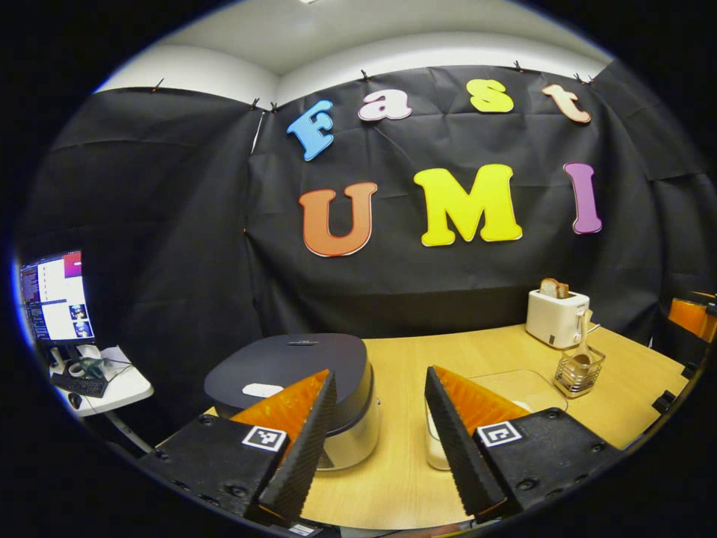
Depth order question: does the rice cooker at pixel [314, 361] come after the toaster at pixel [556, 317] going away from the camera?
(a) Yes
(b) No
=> b
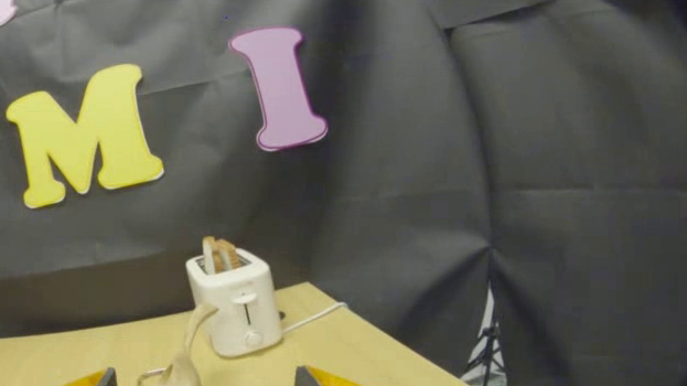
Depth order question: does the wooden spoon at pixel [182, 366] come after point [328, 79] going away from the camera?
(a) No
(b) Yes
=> a
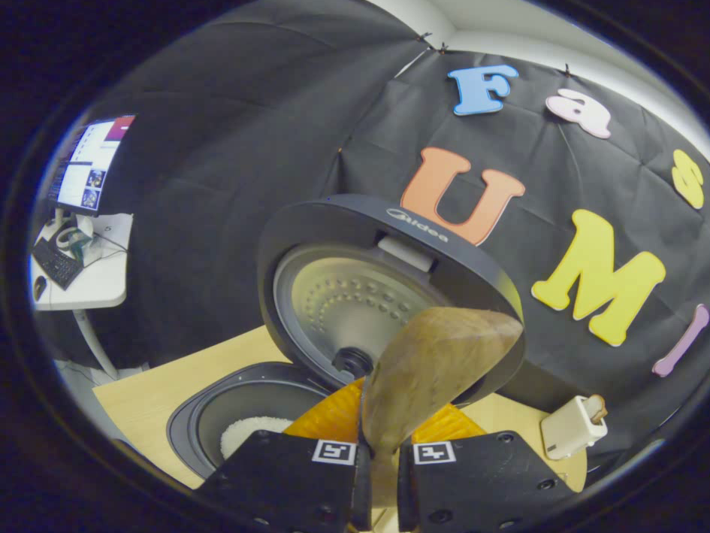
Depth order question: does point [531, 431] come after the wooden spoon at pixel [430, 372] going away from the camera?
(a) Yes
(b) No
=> a
